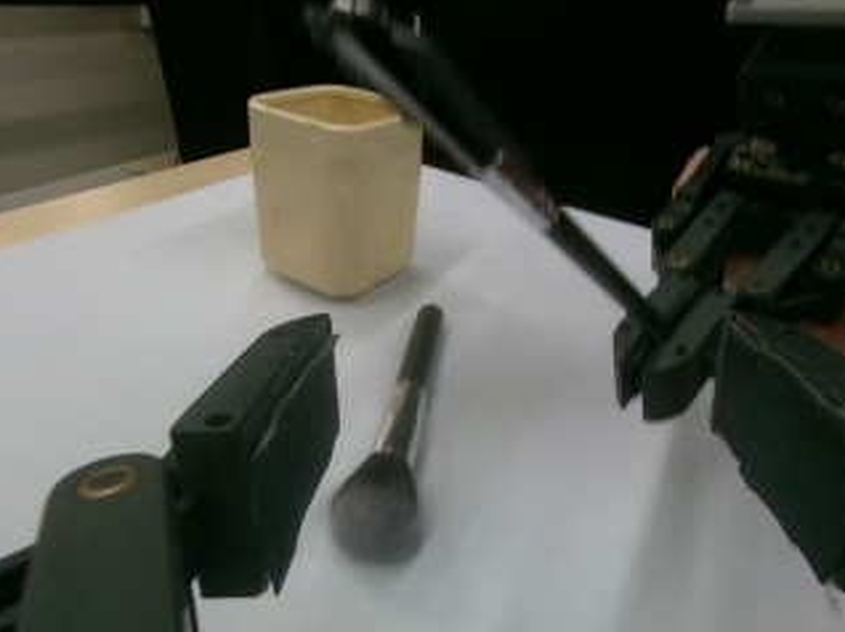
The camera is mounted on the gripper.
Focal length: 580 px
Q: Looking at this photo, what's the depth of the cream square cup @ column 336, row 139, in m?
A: about 0.299 m
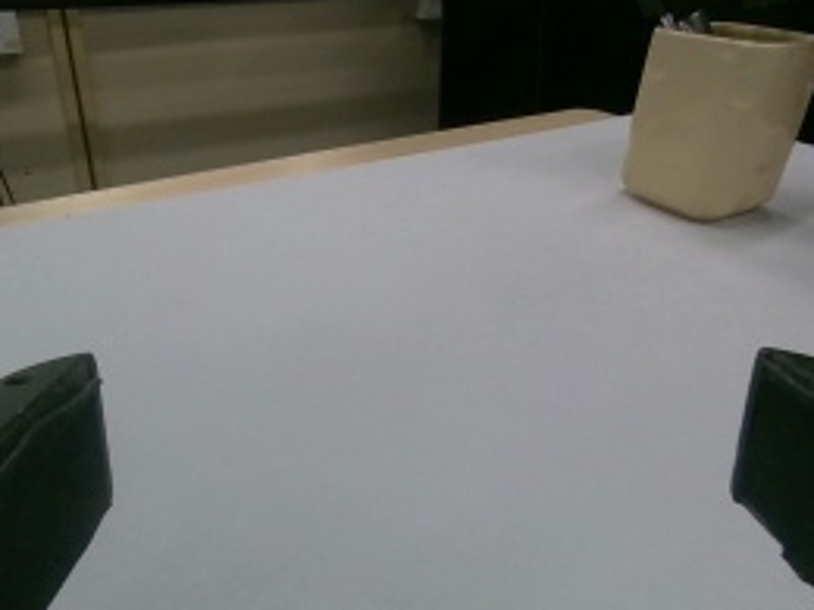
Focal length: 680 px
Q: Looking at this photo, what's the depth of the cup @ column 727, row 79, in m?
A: about 0.391 m
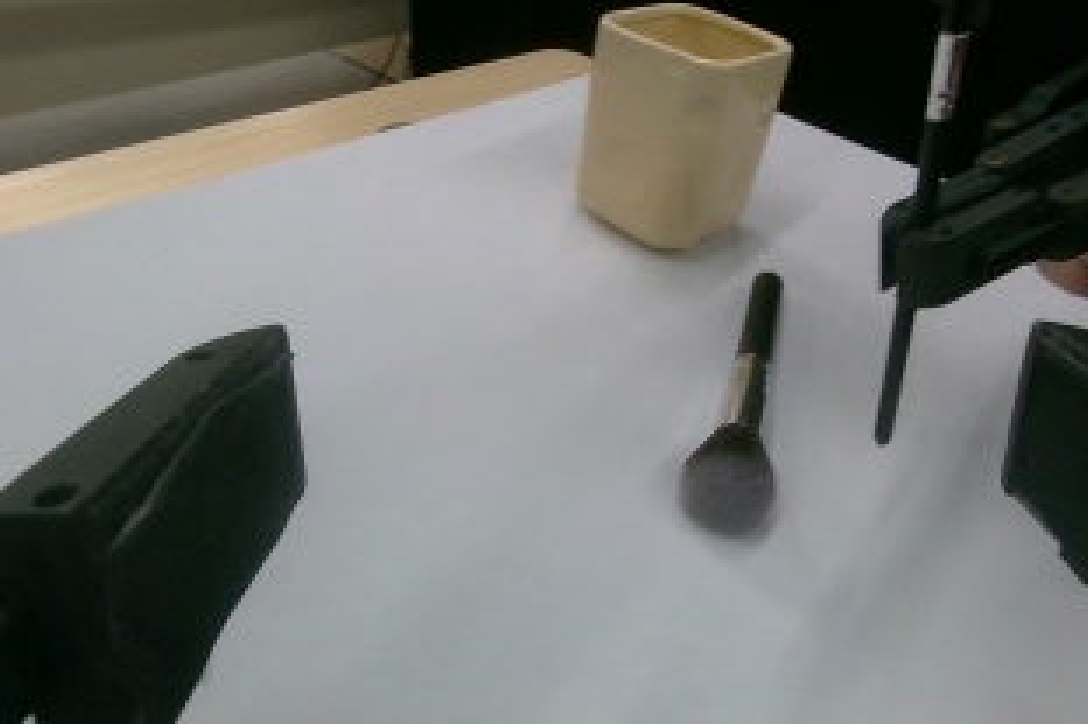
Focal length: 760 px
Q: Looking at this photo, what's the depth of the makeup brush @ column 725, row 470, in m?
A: about 0.264 m
